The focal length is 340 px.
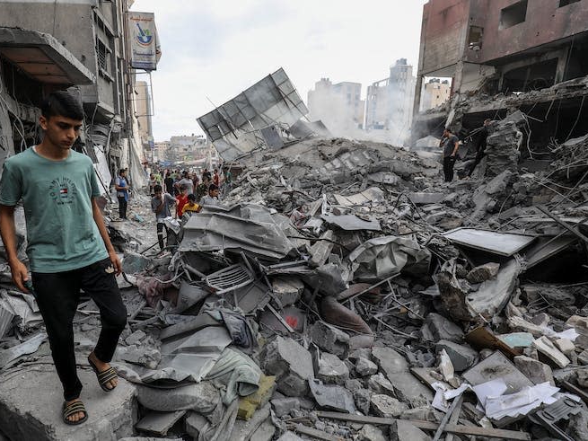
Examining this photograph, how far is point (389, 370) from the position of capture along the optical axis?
3.30 metres

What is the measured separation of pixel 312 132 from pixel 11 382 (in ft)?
68.4

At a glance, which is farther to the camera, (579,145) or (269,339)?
(579,145)

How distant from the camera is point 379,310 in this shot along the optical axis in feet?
14.4

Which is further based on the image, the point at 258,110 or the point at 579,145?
the point at 258,110

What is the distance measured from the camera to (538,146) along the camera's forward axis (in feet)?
46.3

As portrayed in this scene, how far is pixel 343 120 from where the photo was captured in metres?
33.1

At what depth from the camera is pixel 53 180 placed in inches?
65.8

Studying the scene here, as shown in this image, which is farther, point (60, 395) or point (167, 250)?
point (167, 250)

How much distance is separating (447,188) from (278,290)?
7199mm

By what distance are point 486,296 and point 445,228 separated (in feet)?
8.66

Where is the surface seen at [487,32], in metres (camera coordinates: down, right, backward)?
(-9.97, 10.20, -18.49)

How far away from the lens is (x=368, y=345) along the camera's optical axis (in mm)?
3727

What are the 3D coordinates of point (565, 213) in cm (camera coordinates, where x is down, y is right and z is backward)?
(-10, 388, -506)

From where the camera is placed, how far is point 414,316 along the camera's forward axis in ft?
13.9

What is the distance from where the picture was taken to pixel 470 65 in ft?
65.4

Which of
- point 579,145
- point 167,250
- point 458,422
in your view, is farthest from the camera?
point 579,145

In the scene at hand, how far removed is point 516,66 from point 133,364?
852 inches

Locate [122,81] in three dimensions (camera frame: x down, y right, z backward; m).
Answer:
(-7.21, -8.91, -16.99)

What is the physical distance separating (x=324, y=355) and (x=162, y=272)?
231 cm

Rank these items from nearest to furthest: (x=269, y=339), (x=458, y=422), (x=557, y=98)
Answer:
1. (x=458, y=422)
2. (x=269, y=339)
3. (x=557, y=98)

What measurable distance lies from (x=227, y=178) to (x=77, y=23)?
7.77m

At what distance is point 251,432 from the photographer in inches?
93.6
